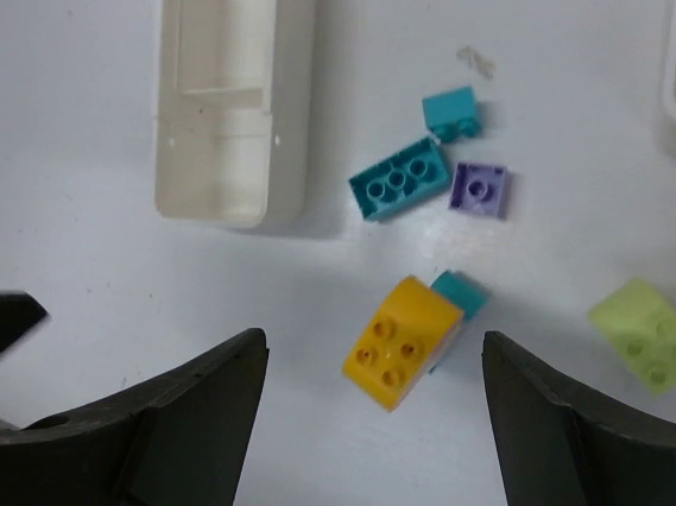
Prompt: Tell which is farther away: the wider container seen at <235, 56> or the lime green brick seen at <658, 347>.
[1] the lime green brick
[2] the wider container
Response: 2

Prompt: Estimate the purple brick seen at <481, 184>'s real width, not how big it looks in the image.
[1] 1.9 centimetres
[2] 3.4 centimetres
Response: 2

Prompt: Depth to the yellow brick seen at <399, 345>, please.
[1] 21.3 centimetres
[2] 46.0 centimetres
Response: 1

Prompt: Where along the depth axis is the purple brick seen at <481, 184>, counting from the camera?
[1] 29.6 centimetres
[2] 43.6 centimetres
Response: 1

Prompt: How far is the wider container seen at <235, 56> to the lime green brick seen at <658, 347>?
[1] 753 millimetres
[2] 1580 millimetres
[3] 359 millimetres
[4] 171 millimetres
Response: 3

